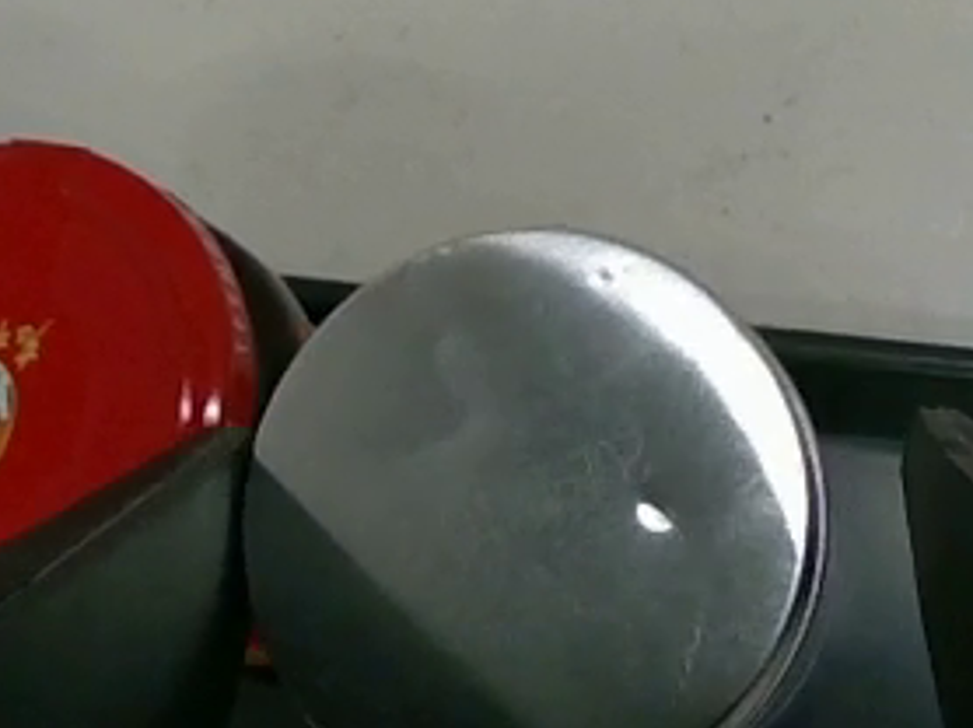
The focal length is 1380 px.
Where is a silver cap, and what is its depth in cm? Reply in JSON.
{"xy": [533, 502], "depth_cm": 13.2}
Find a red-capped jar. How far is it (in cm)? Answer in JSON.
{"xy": [19, 320], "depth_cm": 16.4}
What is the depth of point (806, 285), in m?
0.289
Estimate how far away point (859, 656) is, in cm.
26.6
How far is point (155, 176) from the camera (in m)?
0.322
